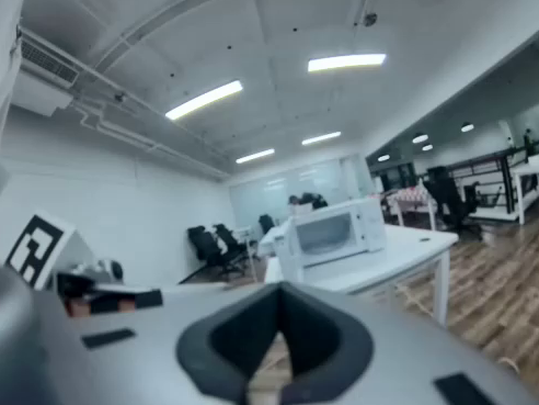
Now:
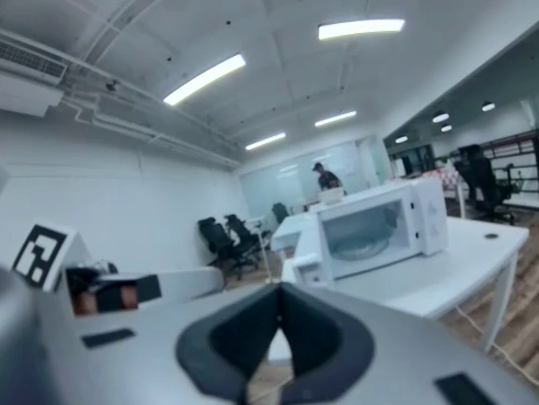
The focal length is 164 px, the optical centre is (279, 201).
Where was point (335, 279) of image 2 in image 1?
[304, 267]
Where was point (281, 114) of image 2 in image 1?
[271, 131]
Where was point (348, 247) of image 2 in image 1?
[317, 246]
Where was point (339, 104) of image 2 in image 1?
[325, 125]
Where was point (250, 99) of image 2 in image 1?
[243, 116]
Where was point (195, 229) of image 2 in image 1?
[185, 237]
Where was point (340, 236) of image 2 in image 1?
[313, 239]
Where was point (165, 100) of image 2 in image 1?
[167, 114]
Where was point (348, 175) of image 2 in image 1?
[332, 189]
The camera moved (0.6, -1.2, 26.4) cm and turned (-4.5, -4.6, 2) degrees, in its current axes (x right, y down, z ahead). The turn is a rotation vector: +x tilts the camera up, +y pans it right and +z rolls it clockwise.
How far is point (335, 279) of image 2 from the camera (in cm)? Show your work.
Match in image 1: (304, 267)
Lens distortion: too large to triangulate
Depth by eye ≈ 53.2 cm
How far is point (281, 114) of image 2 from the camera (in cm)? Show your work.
Match in image 1: (271, 131)
Lens distortion: too large to triangulate
Depth by eye ≈ 469.2 cm
